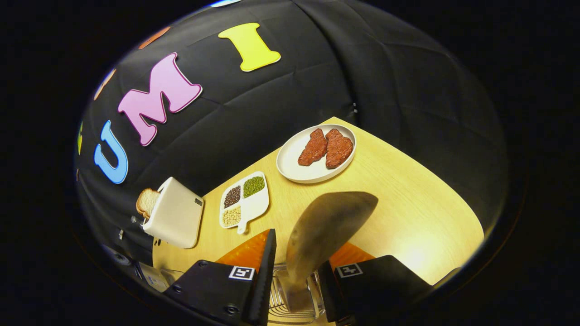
In camera coordinates, the spot at x=356, y=145 has a depth of 0.322m.
Depth comparison of the spot at x=397, y=203 and the spot at x=364, y=108: the farther is the spot at x=364, y=108.
Looking through the camera, the spot at x=392, y=191 is about 0.206m away.
Along the camera's viewing axis, the spot at x=267, y=58 is 0.404m out.
The range from the camera to the spot at x=301, y=141 is 0.427m.
In this image, the depth of the spot at x=201, y=73 is roughly 0.341m.
